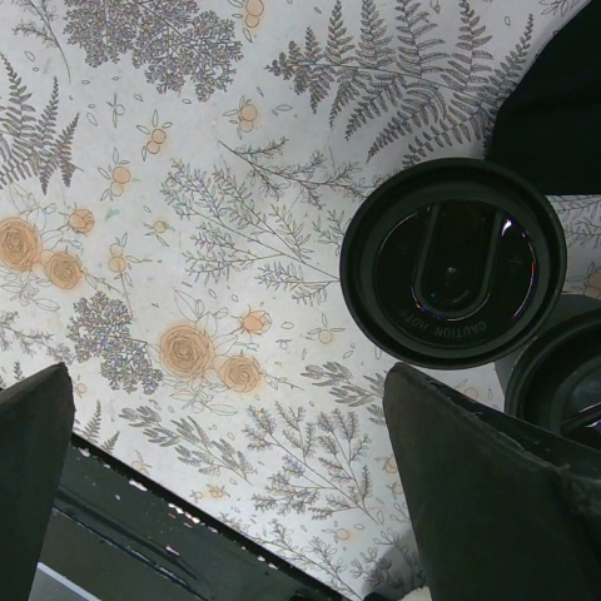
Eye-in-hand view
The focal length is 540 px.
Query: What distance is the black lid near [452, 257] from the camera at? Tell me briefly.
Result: Measured from the camera, the black lid near [452, 257] is 0.214 m away.
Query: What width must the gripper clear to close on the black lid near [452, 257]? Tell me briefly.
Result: To grasp the black lid near [452, 257], the gripper must open about 0.086 m.
